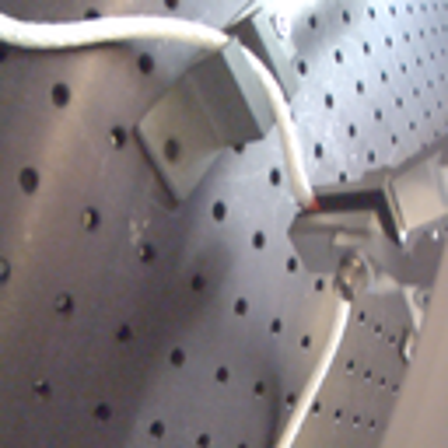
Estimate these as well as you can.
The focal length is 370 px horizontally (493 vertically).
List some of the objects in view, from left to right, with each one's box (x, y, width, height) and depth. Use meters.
1. white rope: [0, 14, 315, 192], 0.098 m
2. gray metal bracket: [136, 38, 137, 162], 0.134 m

